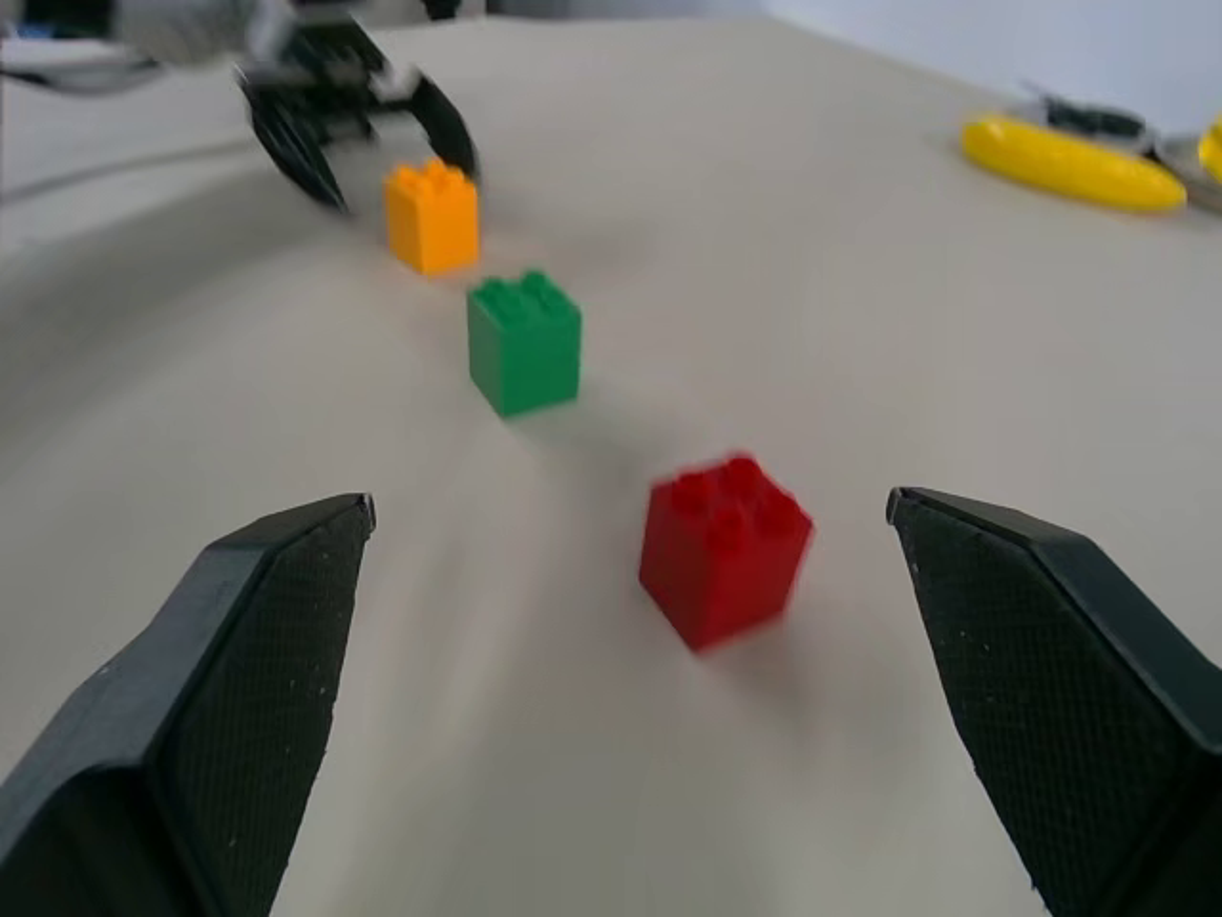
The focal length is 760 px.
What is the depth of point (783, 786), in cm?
17.7
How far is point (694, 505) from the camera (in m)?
0.189
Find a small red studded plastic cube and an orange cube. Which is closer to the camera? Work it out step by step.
Small red studded plastic cube: at (728, 535), depth ≈ 18.3 cm
Orange cube: at (430, 201), depth ≈ 32.5 cm
Comparison: 18.3 < 32.5
Answer: small red studded plastic cube
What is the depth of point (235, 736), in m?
0.063
